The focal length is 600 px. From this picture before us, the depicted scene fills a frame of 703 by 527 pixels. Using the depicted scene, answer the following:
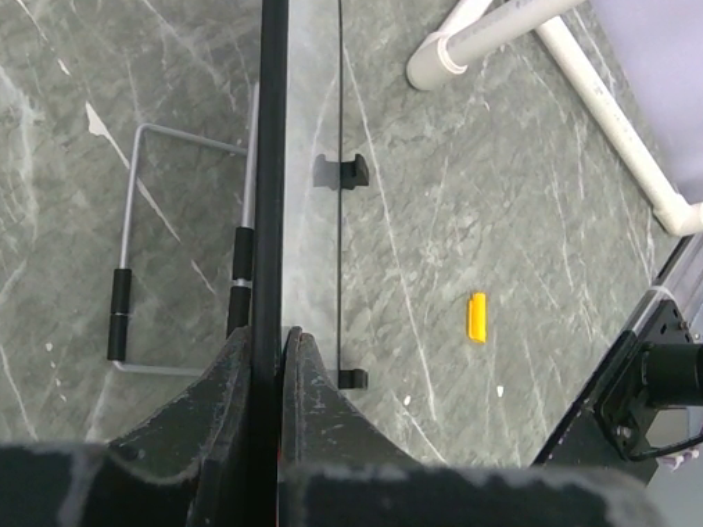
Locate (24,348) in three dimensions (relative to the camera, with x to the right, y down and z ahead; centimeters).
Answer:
(-17.8, 4.6, 31.0)

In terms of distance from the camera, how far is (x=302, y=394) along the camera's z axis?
0.101 m

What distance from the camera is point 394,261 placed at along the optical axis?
480 millimetres

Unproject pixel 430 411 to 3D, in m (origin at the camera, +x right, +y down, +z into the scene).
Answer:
(0.062, 0.117, 0.479)

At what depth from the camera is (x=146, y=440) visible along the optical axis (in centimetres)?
7.8

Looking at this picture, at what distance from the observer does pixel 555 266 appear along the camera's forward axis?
0.606 metres

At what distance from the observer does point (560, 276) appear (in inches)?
23.90

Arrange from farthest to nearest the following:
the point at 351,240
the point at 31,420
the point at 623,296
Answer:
the point at 623,296 → the point at 351,240 → the point at 31,420

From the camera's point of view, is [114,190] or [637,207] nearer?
[114,190]

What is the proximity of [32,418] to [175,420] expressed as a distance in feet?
0.887

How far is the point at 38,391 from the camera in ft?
1.021

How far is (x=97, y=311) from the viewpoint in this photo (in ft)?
1.106

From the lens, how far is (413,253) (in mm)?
495

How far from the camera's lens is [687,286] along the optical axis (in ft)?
2.474

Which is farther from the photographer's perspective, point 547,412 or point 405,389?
point 547,412

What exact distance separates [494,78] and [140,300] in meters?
0.411

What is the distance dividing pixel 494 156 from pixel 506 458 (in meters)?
0.273

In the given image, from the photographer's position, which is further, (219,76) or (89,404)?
(219,76)

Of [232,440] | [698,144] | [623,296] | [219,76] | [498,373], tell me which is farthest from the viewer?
[698,144]

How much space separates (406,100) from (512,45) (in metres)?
0.175

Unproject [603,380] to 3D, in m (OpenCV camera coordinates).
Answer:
(0.251, 0.117, 0.617)

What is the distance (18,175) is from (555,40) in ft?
1.761

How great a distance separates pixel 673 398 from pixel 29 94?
62.7 centimetres
